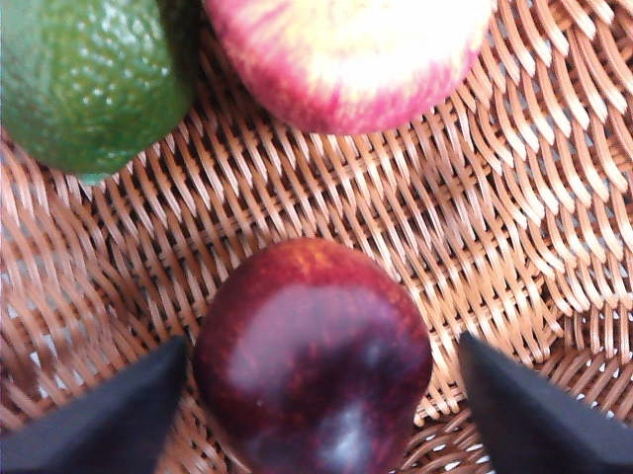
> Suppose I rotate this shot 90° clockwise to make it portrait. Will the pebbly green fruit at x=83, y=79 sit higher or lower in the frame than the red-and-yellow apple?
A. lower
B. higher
B
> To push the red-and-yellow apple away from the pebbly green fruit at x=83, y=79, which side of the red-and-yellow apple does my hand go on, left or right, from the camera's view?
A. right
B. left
B
